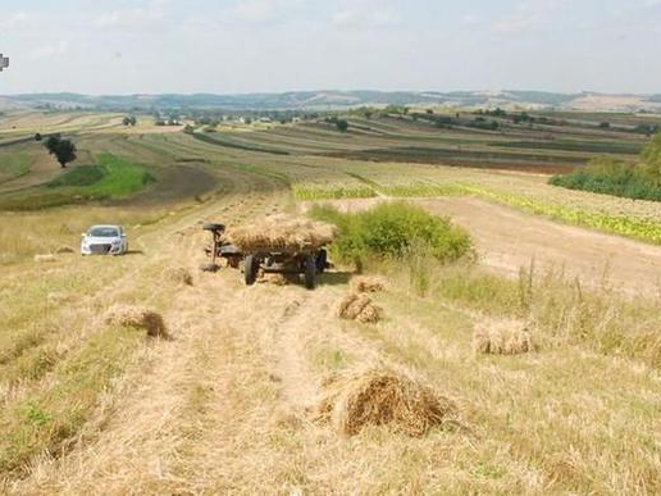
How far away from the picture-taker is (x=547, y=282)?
1489 cm

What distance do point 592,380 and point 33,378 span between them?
26.5 ft

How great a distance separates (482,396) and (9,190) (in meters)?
61.6

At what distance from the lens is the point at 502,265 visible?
28850 mm

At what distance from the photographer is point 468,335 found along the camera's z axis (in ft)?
44.3

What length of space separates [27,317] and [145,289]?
4.65 meters

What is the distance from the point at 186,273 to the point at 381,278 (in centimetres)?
573

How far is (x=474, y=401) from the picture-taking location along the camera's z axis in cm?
874

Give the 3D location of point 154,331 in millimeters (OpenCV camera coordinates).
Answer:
(-3329, 1574, 12707)

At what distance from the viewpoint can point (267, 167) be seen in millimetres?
78284

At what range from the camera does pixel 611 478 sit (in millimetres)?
6293

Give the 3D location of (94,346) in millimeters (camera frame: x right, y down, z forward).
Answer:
(-3939, 1644, 11191)

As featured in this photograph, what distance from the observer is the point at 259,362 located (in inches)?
432

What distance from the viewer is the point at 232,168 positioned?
79291 mm

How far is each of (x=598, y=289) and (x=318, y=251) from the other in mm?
8040

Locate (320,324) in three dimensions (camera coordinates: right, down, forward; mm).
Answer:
(-206, 1640, 14389)

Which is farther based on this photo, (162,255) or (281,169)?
(281,169)

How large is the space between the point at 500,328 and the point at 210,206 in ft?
124

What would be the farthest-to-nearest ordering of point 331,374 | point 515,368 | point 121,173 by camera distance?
point 121,173
point 515,368
point 331,374

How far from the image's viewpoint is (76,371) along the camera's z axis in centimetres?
974

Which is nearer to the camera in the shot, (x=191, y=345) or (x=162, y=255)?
(x=191, y=345)

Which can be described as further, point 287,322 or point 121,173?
point 121,173

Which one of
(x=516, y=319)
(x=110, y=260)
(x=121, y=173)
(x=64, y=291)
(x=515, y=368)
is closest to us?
(x=515, y=368)
